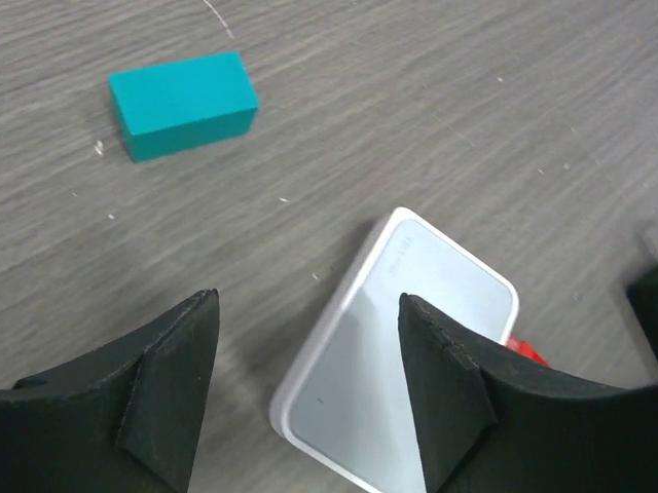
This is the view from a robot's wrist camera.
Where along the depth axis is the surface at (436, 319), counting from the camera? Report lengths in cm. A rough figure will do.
12
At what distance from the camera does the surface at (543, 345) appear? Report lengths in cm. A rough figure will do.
23
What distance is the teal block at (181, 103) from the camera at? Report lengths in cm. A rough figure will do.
16
